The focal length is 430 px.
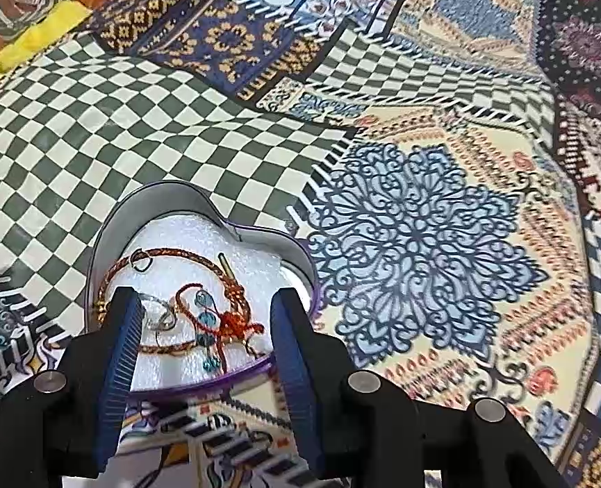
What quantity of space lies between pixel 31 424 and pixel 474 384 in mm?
162

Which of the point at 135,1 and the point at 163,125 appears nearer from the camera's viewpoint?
the point at 163,125

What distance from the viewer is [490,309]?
189mm

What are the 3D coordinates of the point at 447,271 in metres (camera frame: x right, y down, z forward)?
(0.073, 0.015, 0.204)

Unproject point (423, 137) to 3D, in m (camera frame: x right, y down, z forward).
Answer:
(0.078, -0.062, 0.252)

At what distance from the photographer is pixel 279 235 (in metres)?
0.182

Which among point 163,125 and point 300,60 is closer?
point 163,125

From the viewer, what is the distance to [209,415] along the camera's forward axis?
0.564 feet

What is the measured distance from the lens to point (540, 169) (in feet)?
0.787

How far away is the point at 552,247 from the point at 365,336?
4.50 inches

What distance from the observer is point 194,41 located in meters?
0.321

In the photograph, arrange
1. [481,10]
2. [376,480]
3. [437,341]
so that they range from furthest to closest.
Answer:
[481,10], [437,341], [376,480]

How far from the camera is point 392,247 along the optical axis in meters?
0.209

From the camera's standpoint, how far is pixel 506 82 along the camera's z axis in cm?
32.7

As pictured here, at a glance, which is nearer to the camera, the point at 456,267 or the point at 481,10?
the point at 456,267

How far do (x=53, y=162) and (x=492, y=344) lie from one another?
25.5 centimetres

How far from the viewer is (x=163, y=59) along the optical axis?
29.6 centimetres

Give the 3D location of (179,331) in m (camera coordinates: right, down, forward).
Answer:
(-0.048, 0.037, 0.170)

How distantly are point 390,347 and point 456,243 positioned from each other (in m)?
0.065

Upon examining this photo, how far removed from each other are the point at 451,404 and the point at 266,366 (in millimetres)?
78

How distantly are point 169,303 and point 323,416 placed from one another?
11.4 cm

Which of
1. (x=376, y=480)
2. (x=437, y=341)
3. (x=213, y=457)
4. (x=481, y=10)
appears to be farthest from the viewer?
(x=481, y=10)

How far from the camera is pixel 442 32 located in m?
0.402
